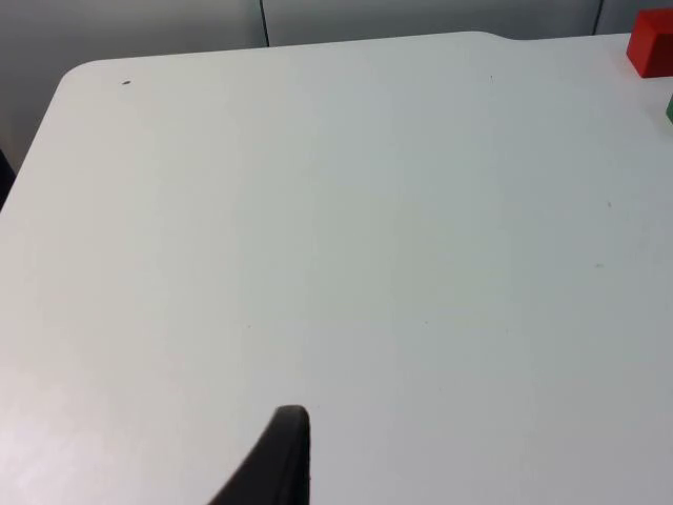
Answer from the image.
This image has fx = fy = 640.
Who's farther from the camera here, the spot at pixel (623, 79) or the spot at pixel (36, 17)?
The spot at pixel (36, 17)
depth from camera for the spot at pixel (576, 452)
41 centimetres
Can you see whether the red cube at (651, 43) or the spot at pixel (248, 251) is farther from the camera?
The red cube at (651, 43)
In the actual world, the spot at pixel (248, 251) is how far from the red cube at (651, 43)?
46 centimetres
